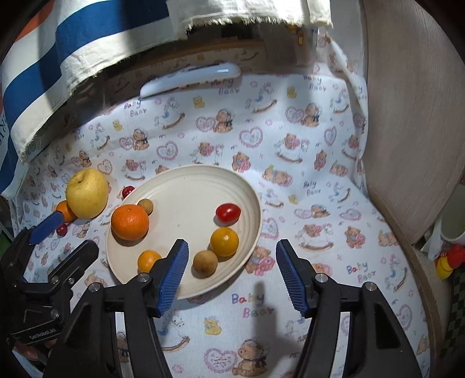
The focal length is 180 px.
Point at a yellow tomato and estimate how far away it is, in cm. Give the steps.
Position in the image: (223, 240)
Opposite edges: (210, 242), (238, 242)
Apparent span = 238 - 210 = 28 px
Physical span: about 2.8 cm
Depth = focal length * physical span / apparent span = 180 * 2.8 / 28 = 18.0 cm
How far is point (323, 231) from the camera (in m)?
0.197
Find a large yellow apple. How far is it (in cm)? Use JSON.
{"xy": [87, 188], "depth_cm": 21.5}
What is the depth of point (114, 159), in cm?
25.7
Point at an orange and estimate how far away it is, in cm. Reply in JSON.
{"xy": [130, 219], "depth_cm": 17.9}
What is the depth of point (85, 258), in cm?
9.4
